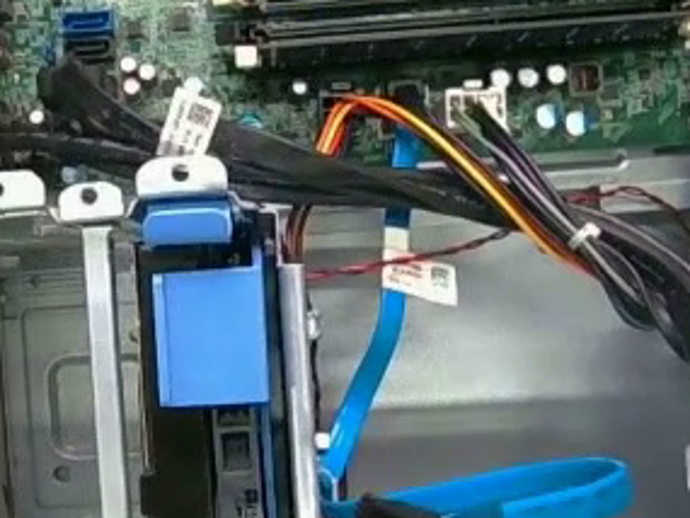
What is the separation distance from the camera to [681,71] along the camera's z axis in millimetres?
338

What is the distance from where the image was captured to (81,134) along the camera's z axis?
0.962 feet

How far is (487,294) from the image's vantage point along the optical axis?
13.75 inches

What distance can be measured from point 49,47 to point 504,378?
0.195 metres

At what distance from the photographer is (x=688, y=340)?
0.253m

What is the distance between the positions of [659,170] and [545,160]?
39 mm

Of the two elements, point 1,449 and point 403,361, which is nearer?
point 1,449

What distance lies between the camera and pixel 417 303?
34.7cm

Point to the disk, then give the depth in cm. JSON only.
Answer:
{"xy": [211, 327], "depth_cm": 18.3}

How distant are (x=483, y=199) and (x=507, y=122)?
0.192 feet

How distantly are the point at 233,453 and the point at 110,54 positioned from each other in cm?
17.6

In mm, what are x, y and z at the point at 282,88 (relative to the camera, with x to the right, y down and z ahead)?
(-22, -57, 325)

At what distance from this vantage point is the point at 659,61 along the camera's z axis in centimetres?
33.7

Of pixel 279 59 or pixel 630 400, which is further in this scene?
pixel 630 400

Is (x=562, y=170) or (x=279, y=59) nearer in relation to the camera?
(x=279, y=59)

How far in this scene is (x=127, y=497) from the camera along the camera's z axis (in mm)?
185

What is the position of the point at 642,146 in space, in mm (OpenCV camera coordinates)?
(98, -37, 337)

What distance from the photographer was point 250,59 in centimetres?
30.3
